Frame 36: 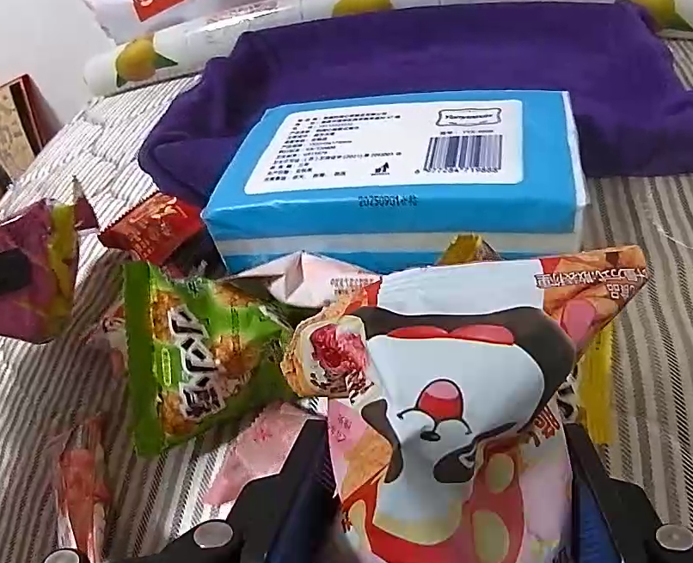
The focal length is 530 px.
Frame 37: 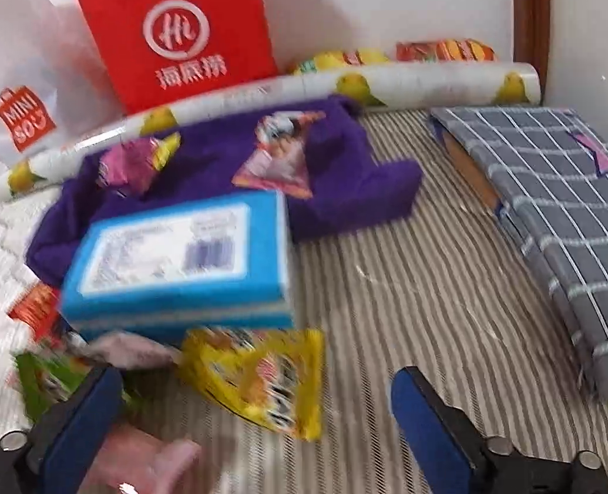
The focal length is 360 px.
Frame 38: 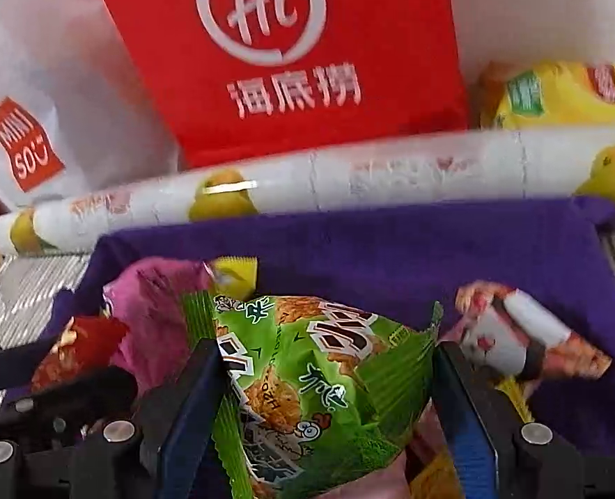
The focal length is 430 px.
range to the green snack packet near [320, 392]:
0.097 meters
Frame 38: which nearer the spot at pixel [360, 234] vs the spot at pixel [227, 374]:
The spot at pixel [227, 374]
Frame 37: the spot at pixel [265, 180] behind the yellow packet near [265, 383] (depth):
0.163 meters
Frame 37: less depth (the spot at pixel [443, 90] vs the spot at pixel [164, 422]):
The spot at pixel [164, 422]
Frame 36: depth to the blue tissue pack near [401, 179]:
0.198 meters
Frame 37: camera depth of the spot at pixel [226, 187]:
0.360 meters
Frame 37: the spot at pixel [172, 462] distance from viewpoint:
0.151 meters
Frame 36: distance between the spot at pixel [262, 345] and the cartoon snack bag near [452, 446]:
0.120 meters
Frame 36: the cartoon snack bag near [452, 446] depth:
0.077 meters
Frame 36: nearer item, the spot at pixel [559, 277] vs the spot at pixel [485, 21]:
The spot at pixel [559, 277]
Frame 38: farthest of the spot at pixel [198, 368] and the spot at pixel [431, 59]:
The spot at pixel [431, 59]
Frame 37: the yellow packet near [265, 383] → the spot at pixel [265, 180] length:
0.209 meters
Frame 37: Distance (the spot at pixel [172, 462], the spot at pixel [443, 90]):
0.489 meters
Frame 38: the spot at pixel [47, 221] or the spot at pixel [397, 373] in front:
The spot at pixel [397, 373]
